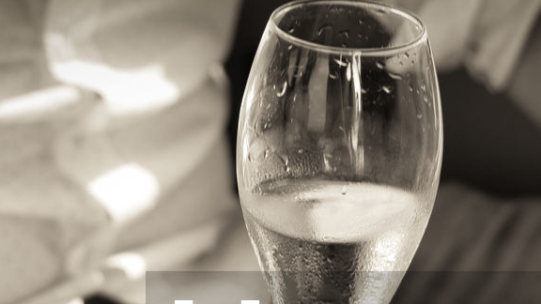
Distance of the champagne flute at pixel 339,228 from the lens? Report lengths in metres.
0.480 m
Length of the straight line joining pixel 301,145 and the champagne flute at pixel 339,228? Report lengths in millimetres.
29 mm
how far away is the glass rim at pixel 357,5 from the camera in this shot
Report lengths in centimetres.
50.3 cm
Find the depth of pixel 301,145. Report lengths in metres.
0.485 m
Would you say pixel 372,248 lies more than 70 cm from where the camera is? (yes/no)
no
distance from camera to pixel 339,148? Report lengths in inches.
19.1 in
